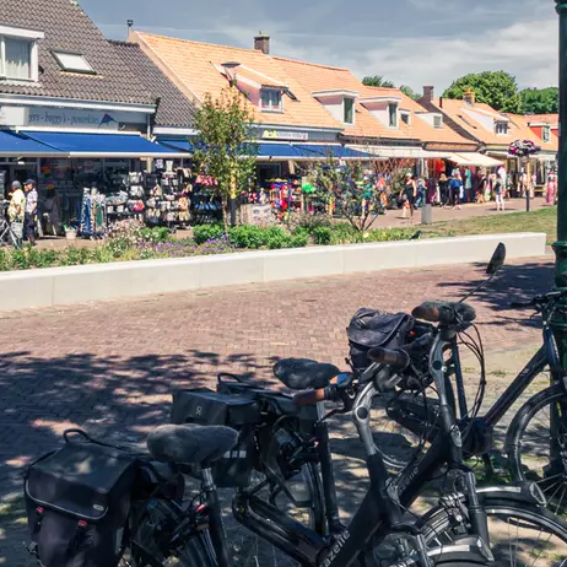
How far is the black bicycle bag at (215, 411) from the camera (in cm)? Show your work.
Edge pixels: (171, 404), (260, 412)
Real size ≈ 31.7 cm
Size in the image = sqrt((260 - 171)^2 + (412 - 404)^2) = 89 px
Focal length ≈ 890 px
Distance = focal length * real size / size in the image = 890 * 31.7 / 89 = 317.0 cm
